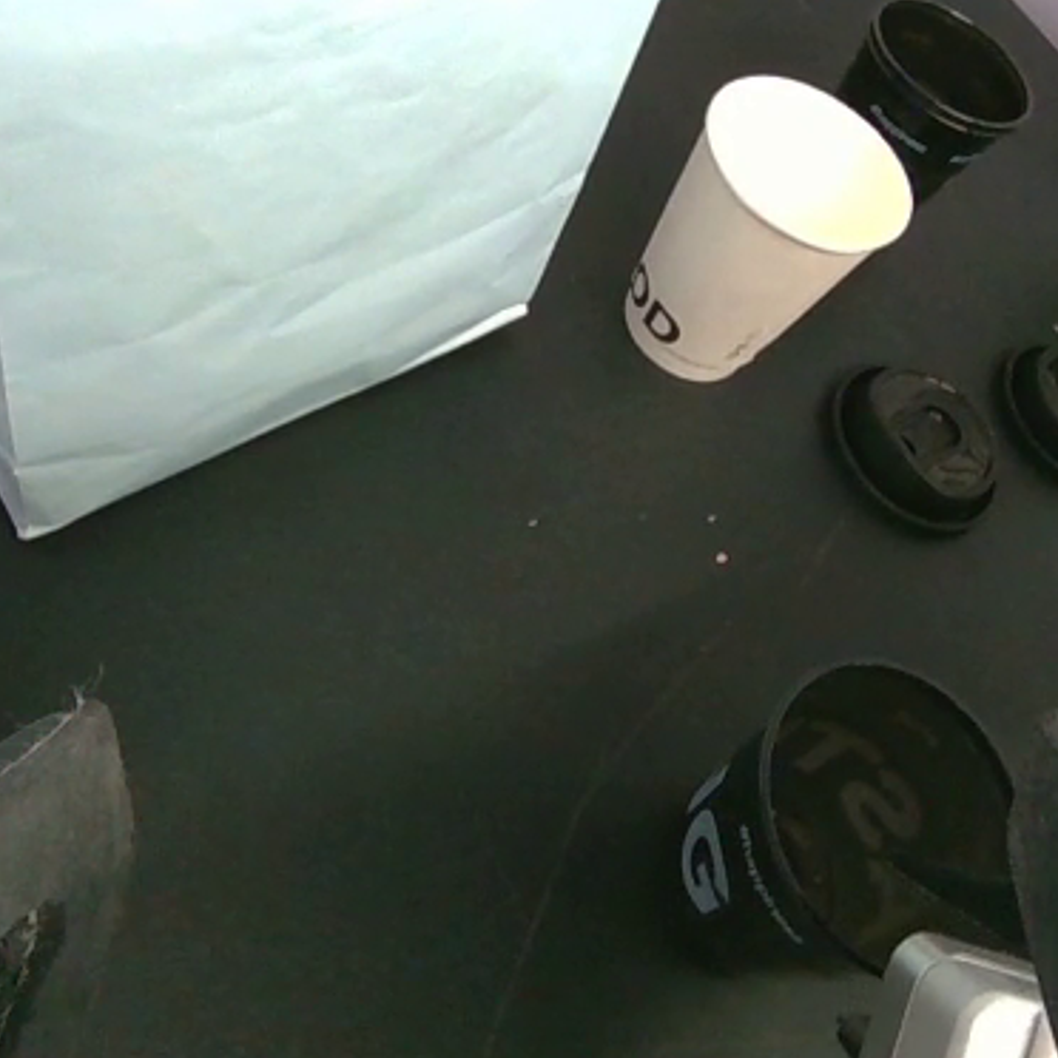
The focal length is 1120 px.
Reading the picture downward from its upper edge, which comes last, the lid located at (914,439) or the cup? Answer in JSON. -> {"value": "the lid"}
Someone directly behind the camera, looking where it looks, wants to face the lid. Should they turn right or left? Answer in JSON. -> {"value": "right"}
